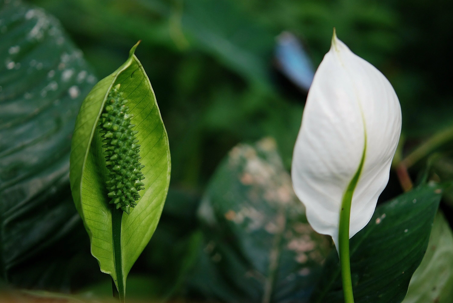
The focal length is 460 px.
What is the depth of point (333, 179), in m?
0.244
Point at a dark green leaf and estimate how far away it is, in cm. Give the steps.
Location: (385, 250)
Endpoints: (334, 302), (440, 189)
Size in pixels = √((440 − 334)² + (302 − 189)²) = 155 px
Physical size ≈ 11.1 cm
Depth = focal length × physical size / size in pixels = 460 × 11.1 / 155 = 32.9 cm
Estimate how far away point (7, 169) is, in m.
0.370
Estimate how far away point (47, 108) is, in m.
0.409
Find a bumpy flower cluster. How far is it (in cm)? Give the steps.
Location: (120, 152)
Endpoints: (113, 88), (128, 214)
Size in pixels = √((128 − 113)² + (214 − 88)²) = 127 px
Physical size ≈ 6.7 cm
Depth = focal length × physical size / size in pixels = 460 × 6.7 / 127 = 24.3 cm
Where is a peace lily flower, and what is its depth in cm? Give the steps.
Location: (345, 146)
Endpoints: (345, 300), (347, 47)
Size in pixels = √((347 − 345)² + (300 − 47)²) = 253 px
Physical size ≈ 13.4 cm
Depth = focal length × physical size / size in pixels = 460 × 13.4 / 253 = 24.4 cm
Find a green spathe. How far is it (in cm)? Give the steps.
Location: (95, 172)
Endpoints: (120, 299), (135, 45)
Size in pixels = √((135 − 120)² + (299 − 45)²) = 254 px
Physical size ≈ 14.4 cm
Depth = focal length × physical size / size in pixels = 460 × 14.4 / 254 = 26.1 cm
